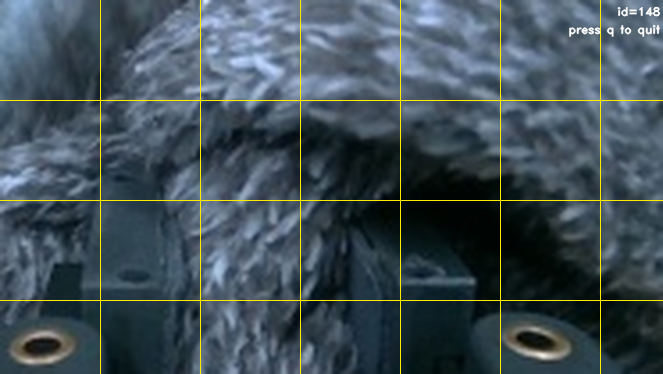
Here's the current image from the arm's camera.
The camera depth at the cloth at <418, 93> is 2.9 in.
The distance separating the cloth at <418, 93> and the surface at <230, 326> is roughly 1.2 in.
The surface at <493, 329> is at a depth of 2.9 in.
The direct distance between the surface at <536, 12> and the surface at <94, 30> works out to 1.9 in.
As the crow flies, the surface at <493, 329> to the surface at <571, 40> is 1.1 in.
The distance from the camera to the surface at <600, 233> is 3.2 in.
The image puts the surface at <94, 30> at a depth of 3.5 in.
